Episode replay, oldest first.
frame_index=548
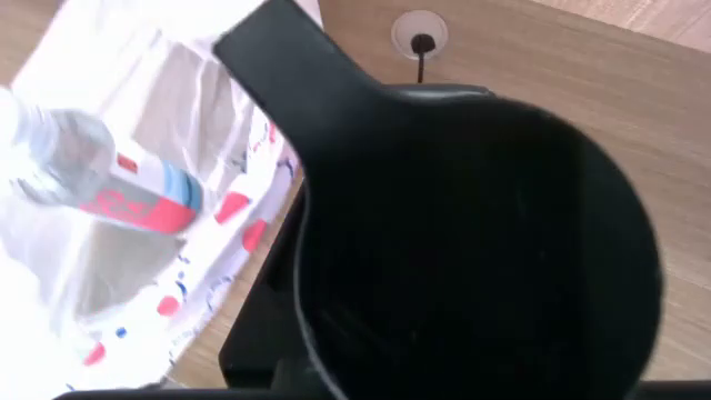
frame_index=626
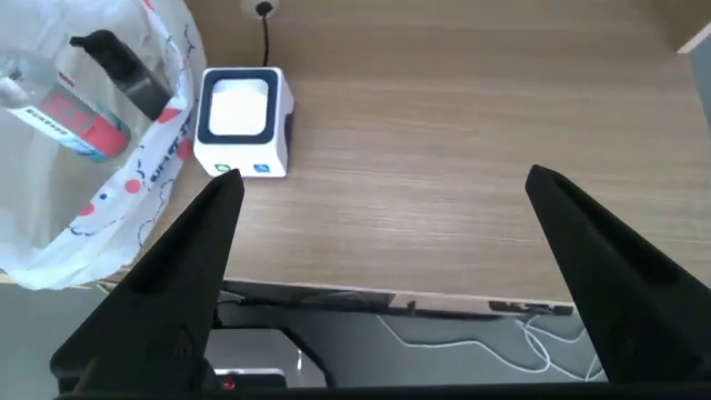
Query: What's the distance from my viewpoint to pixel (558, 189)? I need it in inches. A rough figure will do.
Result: Roughly 4 inches
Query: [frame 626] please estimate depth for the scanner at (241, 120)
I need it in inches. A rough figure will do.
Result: Roughly 15 inches
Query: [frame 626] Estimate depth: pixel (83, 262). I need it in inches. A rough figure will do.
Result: Roughly 14 inches
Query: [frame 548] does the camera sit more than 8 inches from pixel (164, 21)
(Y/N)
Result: Y
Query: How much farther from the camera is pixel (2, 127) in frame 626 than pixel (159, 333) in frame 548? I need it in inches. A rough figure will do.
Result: 5 inches
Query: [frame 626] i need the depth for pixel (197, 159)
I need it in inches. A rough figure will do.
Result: Roughly 17 inches
